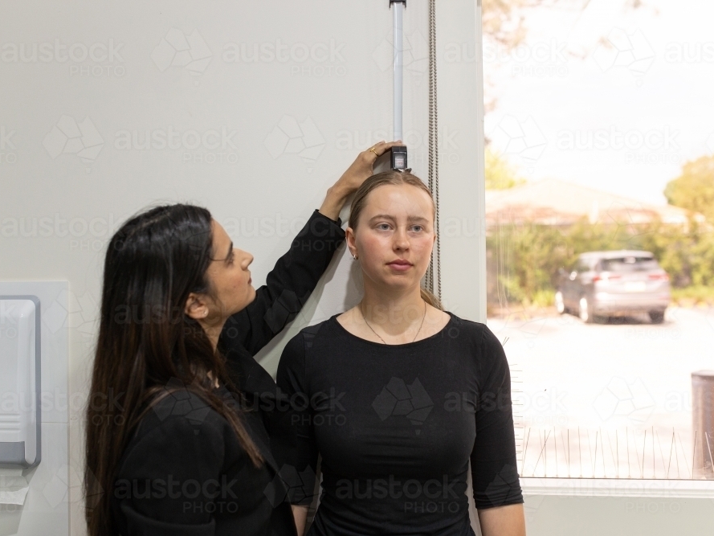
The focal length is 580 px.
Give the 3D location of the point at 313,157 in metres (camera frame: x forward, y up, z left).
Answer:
(1.27, 0.24, 0.10)

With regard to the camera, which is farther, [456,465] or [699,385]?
[699,385]

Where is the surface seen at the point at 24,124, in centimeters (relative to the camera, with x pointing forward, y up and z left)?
(132, 33, 76)

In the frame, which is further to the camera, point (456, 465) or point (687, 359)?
point (687, 359)

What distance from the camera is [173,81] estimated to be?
1.29m

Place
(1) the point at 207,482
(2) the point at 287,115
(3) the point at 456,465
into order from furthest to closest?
(2) the point at 287,115
(3) the point at 456,465
(1) the point at 207,482

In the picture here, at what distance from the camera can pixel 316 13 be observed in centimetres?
126

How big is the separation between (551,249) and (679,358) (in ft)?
1.22

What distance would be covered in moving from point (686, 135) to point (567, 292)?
440mm

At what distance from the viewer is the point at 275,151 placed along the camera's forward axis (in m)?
1.27

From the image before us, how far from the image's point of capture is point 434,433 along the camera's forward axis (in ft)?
3.45

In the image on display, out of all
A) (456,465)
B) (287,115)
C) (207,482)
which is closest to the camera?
(207,482)

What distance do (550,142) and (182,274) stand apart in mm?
888

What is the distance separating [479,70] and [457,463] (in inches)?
32.8

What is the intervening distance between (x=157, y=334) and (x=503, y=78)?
961 millimetres

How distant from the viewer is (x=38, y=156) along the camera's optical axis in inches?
51.9

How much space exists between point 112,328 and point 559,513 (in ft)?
3.24

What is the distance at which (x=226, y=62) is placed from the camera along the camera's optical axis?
1275 millimetres

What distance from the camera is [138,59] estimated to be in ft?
4.24

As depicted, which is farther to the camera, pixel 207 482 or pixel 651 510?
pixel 651 510

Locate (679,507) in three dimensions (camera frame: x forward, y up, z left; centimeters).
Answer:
(124, -51, -69)

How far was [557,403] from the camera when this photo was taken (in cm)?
131

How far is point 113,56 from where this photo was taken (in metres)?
1.30
